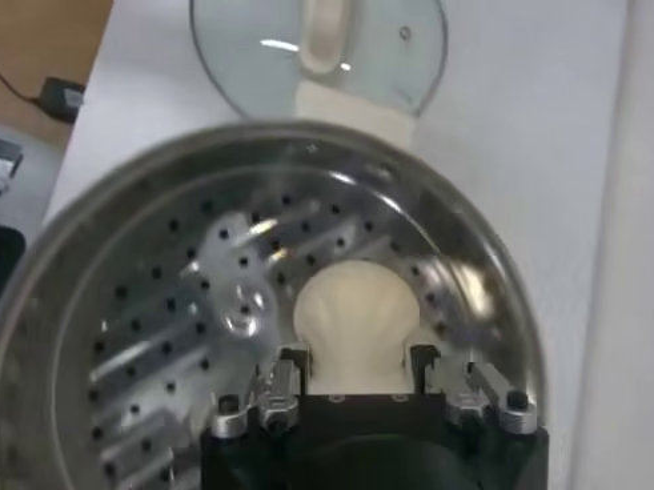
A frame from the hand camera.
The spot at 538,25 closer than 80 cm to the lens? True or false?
True
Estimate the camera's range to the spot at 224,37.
~46.5 cm
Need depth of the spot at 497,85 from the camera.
~50.4 cm
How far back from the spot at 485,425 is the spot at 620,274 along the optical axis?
~35.0 cm
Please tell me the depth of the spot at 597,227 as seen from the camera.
~49.9 cm
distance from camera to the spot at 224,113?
~45.5 cm
